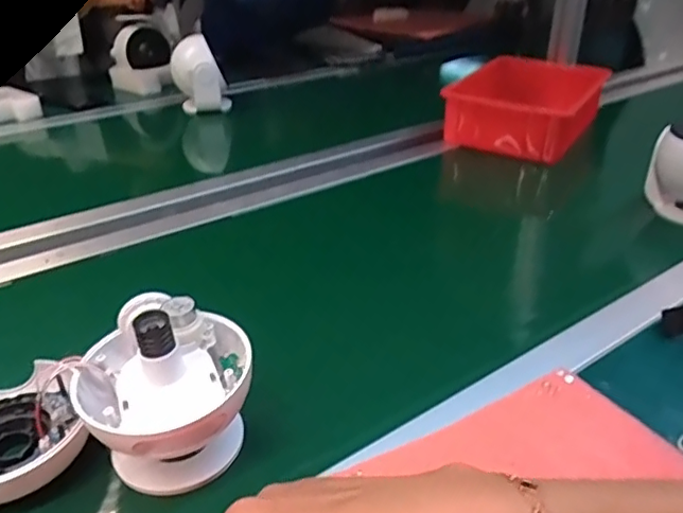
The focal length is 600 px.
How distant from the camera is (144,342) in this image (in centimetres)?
39.0

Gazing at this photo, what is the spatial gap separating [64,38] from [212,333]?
111.2 cm

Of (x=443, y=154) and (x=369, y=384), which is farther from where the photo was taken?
(x=369, y=384)

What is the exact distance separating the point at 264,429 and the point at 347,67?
3.157 feet

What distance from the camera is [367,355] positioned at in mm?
1236

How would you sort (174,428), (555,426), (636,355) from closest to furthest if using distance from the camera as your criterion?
(174,428)
(555,426)
(636,355)

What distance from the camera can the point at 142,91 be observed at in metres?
1.29

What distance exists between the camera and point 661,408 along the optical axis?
46.5cm

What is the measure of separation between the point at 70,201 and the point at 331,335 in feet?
2.57

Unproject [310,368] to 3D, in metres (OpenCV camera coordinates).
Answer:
(-0.062, 0.222, 1.192)

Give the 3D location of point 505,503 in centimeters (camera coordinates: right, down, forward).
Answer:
(5.9, 8.8, 21.5)

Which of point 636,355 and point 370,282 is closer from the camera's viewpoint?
point 636,355

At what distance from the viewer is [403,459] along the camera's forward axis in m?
0.41

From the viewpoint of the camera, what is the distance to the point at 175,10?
4.565 feet

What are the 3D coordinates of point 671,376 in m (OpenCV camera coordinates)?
(0.273, 0.099, 0.496)

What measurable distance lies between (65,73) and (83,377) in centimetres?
128.9

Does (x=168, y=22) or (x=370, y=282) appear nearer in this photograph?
(x=370, y=282)

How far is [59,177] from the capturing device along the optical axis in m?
1.46

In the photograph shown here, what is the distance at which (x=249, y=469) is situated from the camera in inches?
46.20

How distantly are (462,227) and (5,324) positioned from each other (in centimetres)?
76.6

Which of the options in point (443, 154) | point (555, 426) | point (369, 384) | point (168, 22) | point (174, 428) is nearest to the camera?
point (174, 428)

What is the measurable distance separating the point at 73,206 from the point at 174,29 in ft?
1.65

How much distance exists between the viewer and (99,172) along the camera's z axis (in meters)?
1.46
